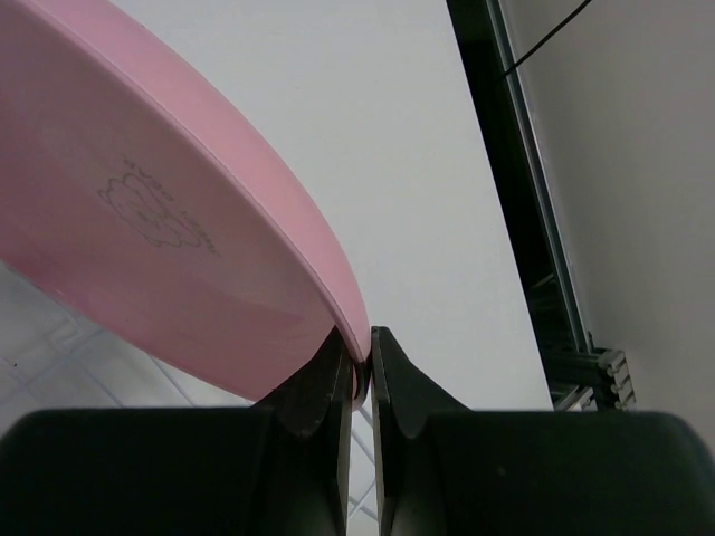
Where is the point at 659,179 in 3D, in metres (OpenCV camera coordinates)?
(0.392, -0.126, 0.579)

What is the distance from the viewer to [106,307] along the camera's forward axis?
0.707ft

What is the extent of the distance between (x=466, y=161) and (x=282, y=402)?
1.559 ft

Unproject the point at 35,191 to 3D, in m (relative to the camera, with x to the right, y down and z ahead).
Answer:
(-0.127, -0.032, 0.167)

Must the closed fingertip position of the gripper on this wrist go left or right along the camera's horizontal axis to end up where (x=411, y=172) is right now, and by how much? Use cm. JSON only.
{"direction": "right", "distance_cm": 5.1}

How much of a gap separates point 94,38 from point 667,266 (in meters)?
0.715

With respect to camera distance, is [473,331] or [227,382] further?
[473,331]

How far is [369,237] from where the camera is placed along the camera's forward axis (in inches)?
16.81

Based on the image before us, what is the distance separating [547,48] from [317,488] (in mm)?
715

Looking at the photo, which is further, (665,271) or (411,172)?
(665,271)

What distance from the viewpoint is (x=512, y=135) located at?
68.7 centimetres

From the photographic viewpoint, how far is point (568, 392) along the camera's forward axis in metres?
0.656

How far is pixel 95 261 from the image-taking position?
7.82 inches

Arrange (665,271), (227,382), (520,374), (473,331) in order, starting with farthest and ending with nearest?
(665,271) > (520,374) > (473,331) > (227,382)

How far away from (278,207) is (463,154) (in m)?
0.453

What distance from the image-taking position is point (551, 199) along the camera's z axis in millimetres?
690

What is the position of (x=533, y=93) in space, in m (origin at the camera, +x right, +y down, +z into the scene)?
(0.255, -0.273, 0.661)

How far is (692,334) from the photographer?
621 millimetres

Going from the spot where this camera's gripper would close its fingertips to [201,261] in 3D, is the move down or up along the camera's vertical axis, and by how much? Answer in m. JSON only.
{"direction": "up", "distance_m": 0.026}

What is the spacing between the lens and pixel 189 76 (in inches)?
3.48

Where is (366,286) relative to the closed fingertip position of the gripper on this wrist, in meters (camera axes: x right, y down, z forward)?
(0.004, -0.009, 0.274)

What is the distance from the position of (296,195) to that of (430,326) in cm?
38.2

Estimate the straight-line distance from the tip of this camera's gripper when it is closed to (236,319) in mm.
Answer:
75

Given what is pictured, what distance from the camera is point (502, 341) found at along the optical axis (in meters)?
0.535

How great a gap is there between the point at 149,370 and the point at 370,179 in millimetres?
256

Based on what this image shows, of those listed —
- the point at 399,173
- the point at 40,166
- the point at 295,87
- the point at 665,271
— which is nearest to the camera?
the point at 40,166

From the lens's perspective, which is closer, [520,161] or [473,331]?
[473,331]
